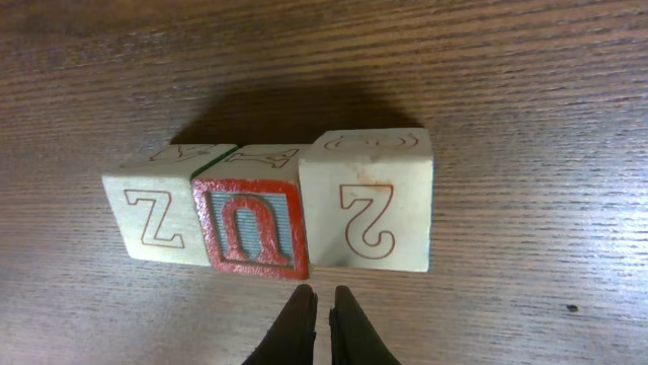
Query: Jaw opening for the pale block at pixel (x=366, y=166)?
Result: Roughly 29 mm.
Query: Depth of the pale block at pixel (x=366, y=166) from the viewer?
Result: Roughly 72 mm.
